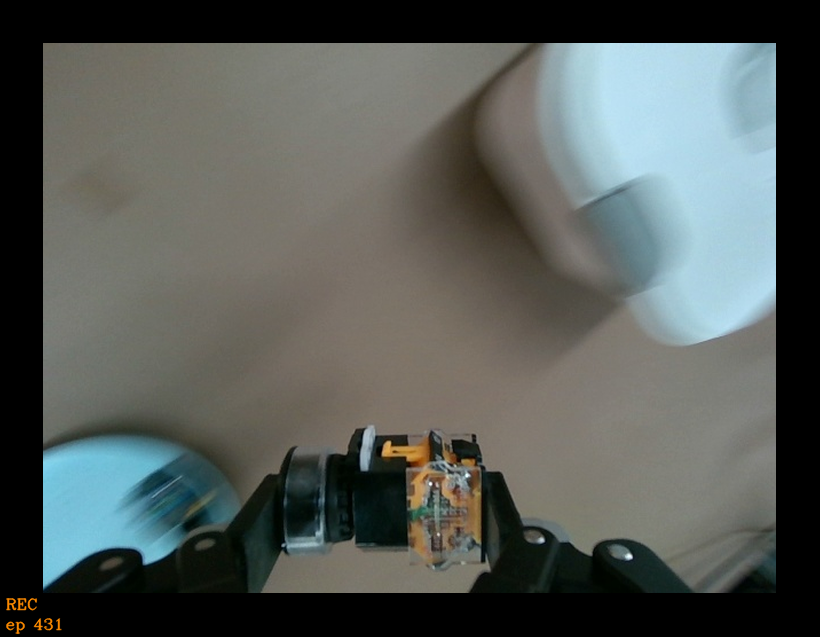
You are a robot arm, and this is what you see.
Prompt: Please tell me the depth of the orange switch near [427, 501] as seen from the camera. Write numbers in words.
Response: Five inches.

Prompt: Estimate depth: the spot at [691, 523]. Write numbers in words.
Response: Twenty-three inches.

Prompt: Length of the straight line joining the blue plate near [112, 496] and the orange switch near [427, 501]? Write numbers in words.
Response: Thirteen inches.

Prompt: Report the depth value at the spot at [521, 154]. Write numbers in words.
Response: Ten inches.

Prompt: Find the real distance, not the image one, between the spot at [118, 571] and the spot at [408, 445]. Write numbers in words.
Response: Three inches.

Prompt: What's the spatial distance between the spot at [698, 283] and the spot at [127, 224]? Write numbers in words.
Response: Fifteen inches.

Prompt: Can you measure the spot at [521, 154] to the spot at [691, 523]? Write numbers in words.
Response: Twenty-three inches.

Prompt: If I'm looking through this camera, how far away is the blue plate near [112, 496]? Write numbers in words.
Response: Fourteen inches.

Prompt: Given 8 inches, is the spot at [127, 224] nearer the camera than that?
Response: No.

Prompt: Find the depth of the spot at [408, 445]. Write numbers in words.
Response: Six inches.

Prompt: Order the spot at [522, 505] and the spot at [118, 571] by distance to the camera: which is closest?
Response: The spot at [118, 571].

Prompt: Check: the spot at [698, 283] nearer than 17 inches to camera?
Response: Yes.

